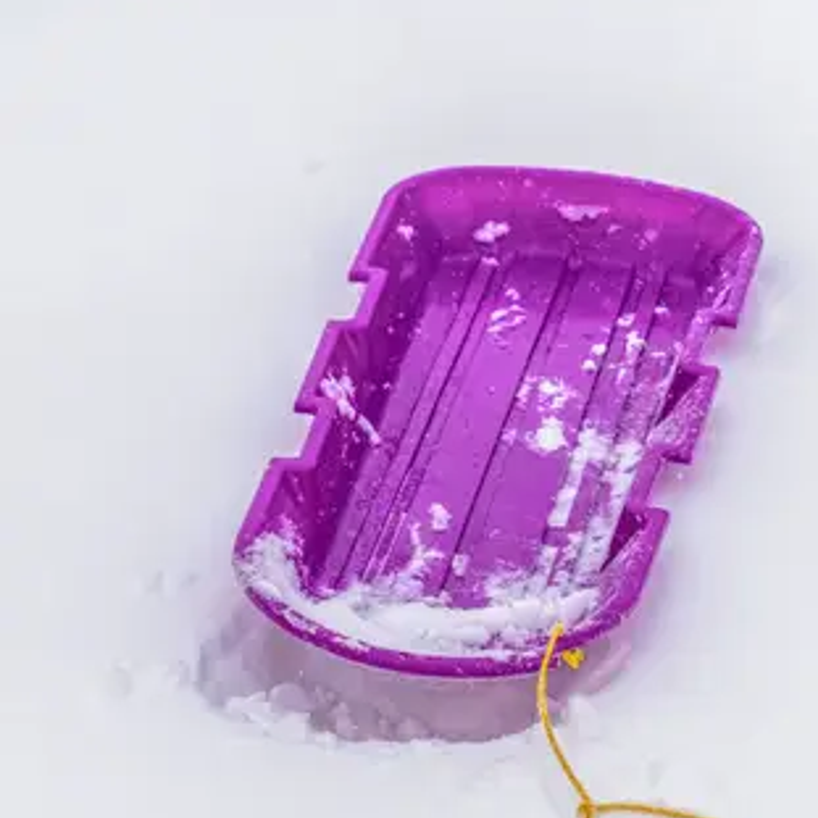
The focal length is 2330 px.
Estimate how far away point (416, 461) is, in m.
2.80
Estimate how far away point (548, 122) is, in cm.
313.7
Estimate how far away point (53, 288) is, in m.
2.95
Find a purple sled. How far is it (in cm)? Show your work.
Location: (498, 416)
Edge pixels: (335, 653), (656, 185)
Apparent size = sqrt((656 - 335)^2 + (653 - 185)^2) = 568 px
Real size ≈ 68.7 cm
Depth = focal length * real size / apparent size = 2330 * 68.7 / 568 = 281.8 cm
